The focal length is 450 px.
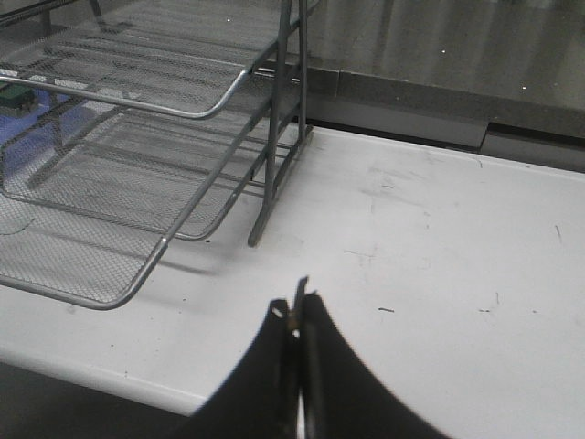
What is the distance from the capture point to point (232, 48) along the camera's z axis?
1.688ft

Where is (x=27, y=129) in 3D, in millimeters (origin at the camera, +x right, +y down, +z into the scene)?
(-290, -88, 502)

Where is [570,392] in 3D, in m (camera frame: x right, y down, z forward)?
(0.235, 0.154, 0.379)

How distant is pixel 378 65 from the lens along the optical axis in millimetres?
684

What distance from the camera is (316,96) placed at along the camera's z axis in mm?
691

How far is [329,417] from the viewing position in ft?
0.215

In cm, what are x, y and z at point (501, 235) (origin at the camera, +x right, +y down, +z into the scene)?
(25.2, 3.1, 53.9)

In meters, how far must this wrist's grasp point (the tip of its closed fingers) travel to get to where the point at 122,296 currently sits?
0.211

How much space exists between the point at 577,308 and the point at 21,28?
63.4 cm

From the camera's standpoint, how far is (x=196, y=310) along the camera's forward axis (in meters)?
0.416

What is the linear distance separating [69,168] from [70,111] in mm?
74

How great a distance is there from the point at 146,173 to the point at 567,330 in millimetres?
492

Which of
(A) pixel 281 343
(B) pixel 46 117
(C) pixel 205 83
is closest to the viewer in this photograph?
(A) pixel 281 343

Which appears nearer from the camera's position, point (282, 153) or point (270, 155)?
point (270, 155)

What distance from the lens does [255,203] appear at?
55.1 centimetres

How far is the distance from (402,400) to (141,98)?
33.7 cm

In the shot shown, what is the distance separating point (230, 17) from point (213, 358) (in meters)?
0.441

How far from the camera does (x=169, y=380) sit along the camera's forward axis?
359 mm

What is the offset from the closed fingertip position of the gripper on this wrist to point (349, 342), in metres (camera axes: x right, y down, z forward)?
(0.050, 0.087, 0.285)

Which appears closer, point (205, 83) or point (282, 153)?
point (205, 83)

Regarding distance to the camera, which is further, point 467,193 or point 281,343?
point 467,193

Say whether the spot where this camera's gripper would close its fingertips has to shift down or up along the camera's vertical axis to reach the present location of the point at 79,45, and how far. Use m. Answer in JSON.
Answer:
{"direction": "up", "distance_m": 0.208}

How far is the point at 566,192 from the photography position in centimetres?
62.3

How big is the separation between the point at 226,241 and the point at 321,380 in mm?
423

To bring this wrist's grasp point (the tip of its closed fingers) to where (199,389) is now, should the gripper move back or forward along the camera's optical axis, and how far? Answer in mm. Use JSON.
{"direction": "forward", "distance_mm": 239}

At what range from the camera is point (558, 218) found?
576 millimetres

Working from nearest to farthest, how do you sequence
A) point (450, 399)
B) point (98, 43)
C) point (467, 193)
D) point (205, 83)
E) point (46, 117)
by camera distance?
point (450, 399) → point (205, 83) → point (98, 43) → point (46, 117) → point (467, 193)
